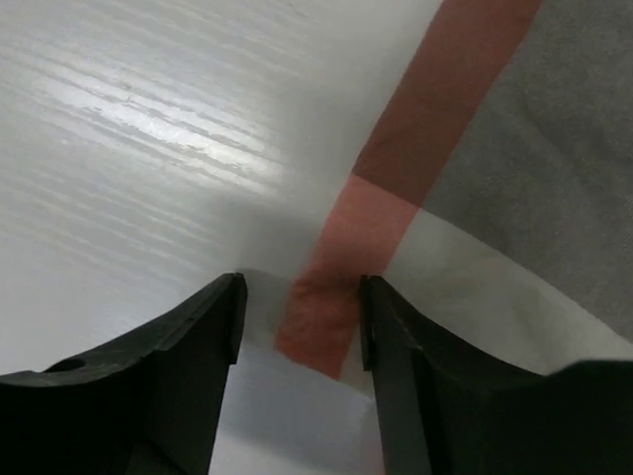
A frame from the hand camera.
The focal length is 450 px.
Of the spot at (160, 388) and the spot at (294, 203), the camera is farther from the spot at (294, 203).
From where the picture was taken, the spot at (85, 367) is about 7.3 centimeters away.
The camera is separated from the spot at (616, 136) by 13.6 centimeters.
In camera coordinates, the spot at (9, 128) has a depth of 13.6 centimeters.
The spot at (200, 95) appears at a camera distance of 13.5 centimeters.
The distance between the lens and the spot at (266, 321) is 14.7 centimeters.
